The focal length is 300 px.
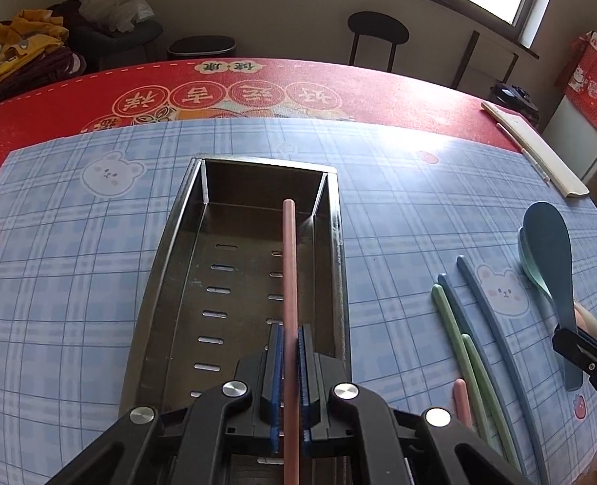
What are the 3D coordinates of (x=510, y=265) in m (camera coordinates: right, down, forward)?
(0.201, 0.020, 0.232)

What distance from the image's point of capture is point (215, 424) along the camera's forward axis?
0.063m

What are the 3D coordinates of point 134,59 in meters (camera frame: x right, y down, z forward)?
(-0.557, -0.643, 0.783)

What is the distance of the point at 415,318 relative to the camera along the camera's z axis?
0.185 m

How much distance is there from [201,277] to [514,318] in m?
0.245

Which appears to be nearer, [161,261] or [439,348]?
[161,261]

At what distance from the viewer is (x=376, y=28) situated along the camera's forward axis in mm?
906

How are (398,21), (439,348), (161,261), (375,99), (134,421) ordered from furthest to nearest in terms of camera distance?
1. (398,21)
2. (375,99)
3. (439,348)
4. (161,261)
5. (134,421)

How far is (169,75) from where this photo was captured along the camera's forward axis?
0.350 metres

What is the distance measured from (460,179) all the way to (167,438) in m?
0.343

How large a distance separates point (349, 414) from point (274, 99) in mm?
342

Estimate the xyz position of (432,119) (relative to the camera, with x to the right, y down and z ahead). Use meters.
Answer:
(0.194, -0.180, 0.380)

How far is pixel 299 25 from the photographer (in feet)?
3.045

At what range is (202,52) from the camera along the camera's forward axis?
76.8 cm

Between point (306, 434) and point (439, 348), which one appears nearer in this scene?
point (306, 434)

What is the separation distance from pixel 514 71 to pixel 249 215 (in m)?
1.814

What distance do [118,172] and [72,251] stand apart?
0.084 meters

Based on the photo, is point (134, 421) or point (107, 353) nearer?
point (134, 421)

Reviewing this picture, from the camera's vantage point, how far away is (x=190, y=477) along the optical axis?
1.75 inches

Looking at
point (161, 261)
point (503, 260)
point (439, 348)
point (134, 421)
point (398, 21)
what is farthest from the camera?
point (398, 21)

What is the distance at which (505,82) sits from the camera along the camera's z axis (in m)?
1.197

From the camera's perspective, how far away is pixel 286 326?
126 millimetres

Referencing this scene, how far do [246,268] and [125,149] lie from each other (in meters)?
0.176
